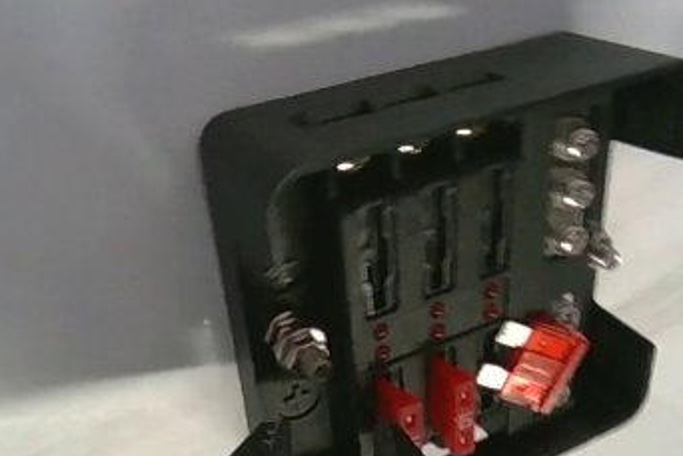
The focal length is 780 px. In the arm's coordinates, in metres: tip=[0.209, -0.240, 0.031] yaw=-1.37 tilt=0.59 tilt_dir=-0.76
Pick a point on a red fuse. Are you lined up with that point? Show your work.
Red fuse: pixel (454, 391)
Going straight down, the gripper lands at: (285, 412)
Error right in the picture ≈ 0.029 m
Error up in the picture ≈ 0.004 m
Picture right, in the arm's axes = (cos(yaw), sin(yaw)) = (cos(-1.37), sin(-1.37)) = (0.199, -0.980)
Picture up, in the arm's axes = (-sin(yaw), cos(yaw)) = (0.980, 0.199)
Move = error right × picture right + error up × picture up = 0.029 × (0.199, -0.980) + 0.004 × (0.980, 0.199) = (0.010, -0.028) m
Goal = tip + move = (0.209, -0.240) + (0.010, -0.028) = (0.219, -0.268) m
Length of the move = √(0.010² + (-0.028)²) = 0.030 m
Lined up (within 0.02 m)? 0.030 ≥ 0.02, so no
